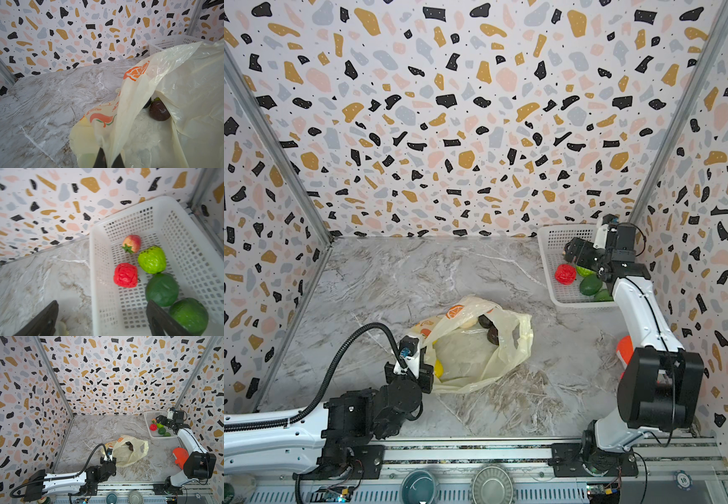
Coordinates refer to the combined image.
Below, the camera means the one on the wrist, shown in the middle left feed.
Is the white perforated basket at (x=188, y=249) to the gripper's left or to its right?
=> Right.
Determine if the end effector, advanced 71 mm along its pointing direction, would still be short of the white perforated basket at (x=188, y=249).
=> Yes.
